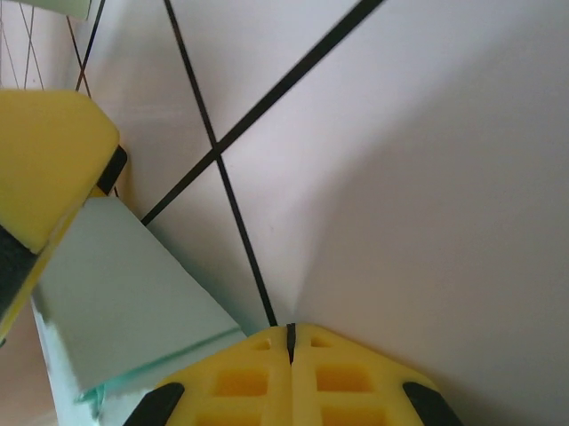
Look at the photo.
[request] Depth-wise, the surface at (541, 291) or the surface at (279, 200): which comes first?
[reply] I'd say the surface at (541, 291).
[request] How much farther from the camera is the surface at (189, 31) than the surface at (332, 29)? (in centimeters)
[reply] Around 3.9 centimetres deeper.
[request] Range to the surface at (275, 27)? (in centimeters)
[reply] About 8.3 centimetres.
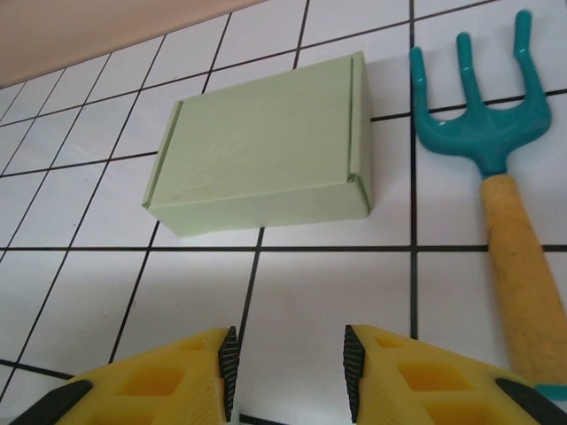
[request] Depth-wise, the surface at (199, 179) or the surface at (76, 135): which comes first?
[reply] I'd say the surface at (199, 179).
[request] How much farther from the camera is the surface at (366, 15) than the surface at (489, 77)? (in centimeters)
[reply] Around 8.0 centimetres deeper.
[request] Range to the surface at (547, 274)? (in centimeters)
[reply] About 14.9 centimetres.
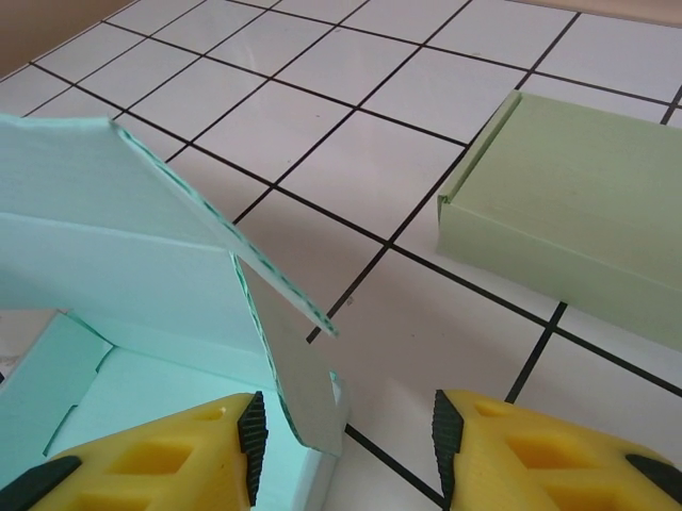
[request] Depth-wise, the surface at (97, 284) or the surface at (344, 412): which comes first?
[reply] I'd say the surface at (97, 284).
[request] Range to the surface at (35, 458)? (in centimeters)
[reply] About 20.9 centimetres.
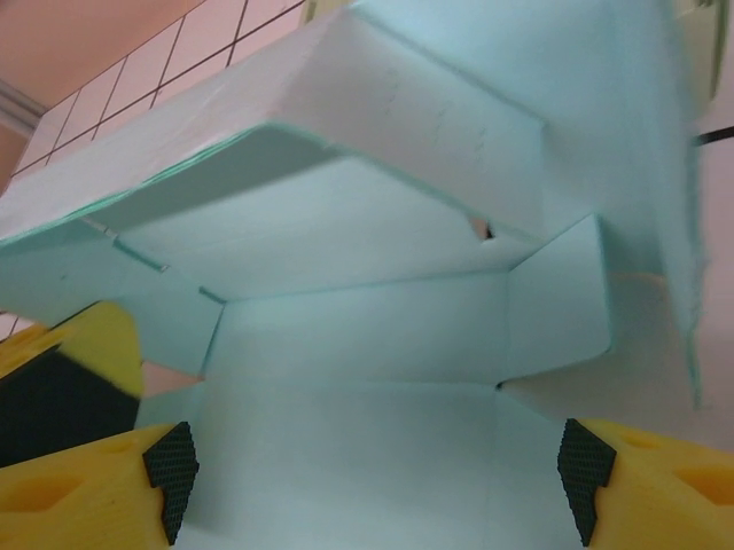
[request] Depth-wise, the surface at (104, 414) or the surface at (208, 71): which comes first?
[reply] I'd say the surface at (104, 414).
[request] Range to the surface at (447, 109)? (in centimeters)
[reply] About 8.0 centimetres.
